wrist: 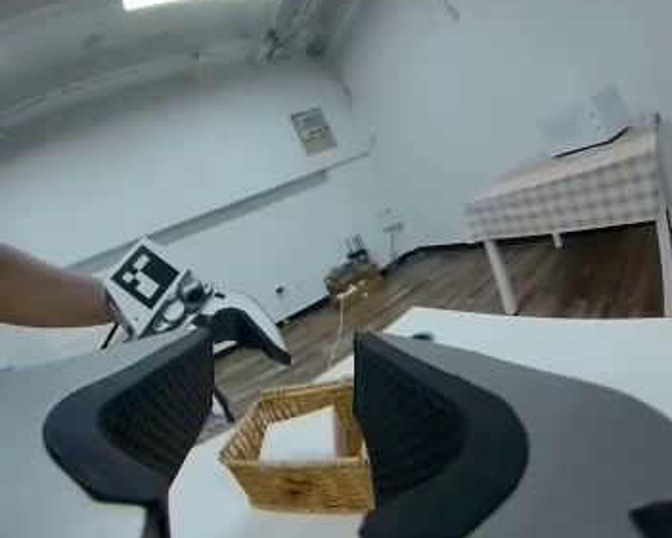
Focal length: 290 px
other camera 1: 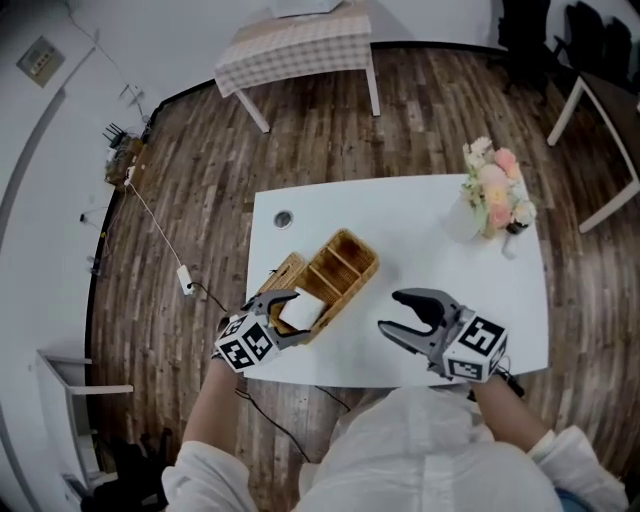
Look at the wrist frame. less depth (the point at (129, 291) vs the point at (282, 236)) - The point at (129, 291)
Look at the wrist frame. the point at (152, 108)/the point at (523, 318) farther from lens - The point at (152, 108)
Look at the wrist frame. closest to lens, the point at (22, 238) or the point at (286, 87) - The point at (22, 238)
